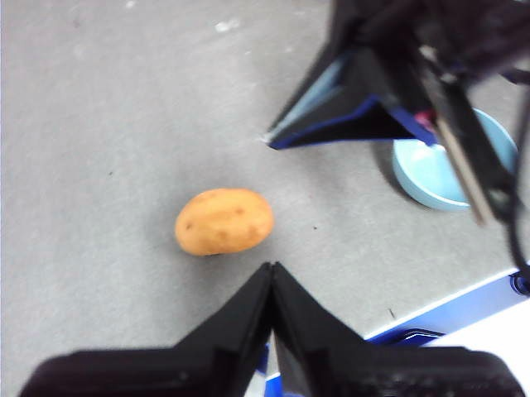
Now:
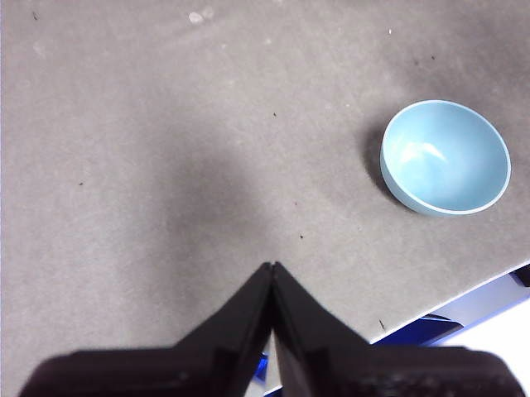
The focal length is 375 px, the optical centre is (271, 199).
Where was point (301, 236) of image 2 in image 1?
[315, 228]
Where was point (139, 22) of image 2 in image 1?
[170, 31]
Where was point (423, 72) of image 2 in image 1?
hidden
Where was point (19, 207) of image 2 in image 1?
[53, 191]
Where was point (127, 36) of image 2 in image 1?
[158, 43]
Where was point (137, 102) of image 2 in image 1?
[165, 100]
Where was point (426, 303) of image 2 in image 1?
[435, 295]
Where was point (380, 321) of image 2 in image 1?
[390, 310]
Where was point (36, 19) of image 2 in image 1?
[77, 26]
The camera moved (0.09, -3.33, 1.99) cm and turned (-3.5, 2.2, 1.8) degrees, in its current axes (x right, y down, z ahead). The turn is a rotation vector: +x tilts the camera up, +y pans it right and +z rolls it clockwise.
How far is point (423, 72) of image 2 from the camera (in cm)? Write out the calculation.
Match in image 1: hidden, so can't triangulate
Estimated depth ~ 45.6 cm
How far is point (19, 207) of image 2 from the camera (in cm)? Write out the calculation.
Match in image 1: (53, 191)
Lens distortion: small
Corrected for the turn = (53, 191) rotated by (3.5, -2.2, -1.8) degrees = (32, 175)
Disparity in y = 175 - 207 = -32 px
Pixels from centre = 175 - 199 = -24 px
Depth = (focal length * move down - pixels from centre * move ahead) / disparity = (375 * (-3.33) - (-24) * 1.99) / (-32) = (-1248.75 - (-47.76)) / (-32) = -1200.99 / (-32) = 37.5 cm
